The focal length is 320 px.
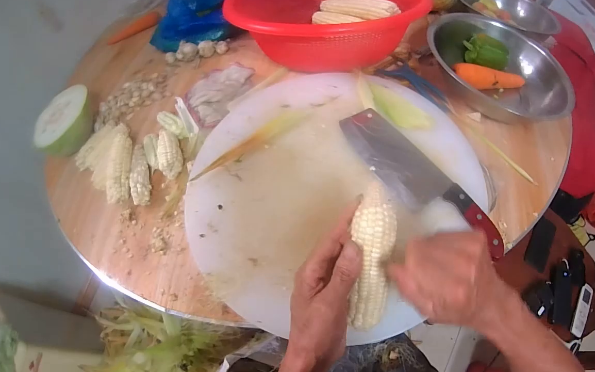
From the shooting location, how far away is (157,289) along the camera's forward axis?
1.324 ft

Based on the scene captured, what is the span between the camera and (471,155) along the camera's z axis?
0.413 metres

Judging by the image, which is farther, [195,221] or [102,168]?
[102,168]

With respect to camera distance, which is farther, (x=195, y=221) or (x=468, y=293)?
(x=195, y=221)

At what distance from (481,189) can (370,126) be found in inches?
7.16

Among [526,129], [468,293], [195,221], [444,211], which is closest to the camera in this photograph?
[468,293]

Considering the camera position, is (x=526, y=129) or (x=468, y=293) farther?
(x=526, y=129)

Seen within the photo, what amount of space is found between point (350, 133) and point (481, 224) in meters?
0.222

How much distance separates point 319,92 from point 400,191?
21.5cm

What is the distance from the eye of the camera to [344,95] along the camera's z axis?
490 mm

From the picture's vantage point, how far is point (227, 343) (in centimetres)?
70.2

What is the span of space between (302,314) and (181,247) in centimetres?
24.1

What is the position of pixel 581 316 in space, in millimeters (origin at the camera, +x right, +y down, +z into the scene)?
(755, 316, 536)

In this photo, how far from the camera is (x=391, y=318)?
0.316m

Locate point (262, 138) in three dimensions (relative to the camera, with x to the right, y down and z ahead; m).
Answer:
(-0.052, -0.071, 0.464)

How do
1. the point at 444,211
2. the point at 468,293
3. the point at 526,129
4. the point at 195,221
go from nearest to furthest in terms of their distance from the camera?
the point at 468,293 < the point at 444,211 < the point at 195,221 < the point at 526,129

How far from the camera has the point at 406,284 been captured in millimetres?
240

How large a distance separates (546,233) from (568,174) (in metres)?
0.294

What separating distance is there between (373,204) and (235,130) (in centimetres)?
28.5

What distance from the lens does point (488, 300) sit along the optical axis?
238mm

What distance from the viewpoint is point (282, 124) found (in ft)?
1.554

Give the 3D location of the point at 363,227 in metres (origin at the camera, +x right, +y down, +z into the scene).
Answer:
(0.057, 0.036, 0.269)

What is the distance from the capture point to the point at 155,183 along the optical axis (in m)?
0.481
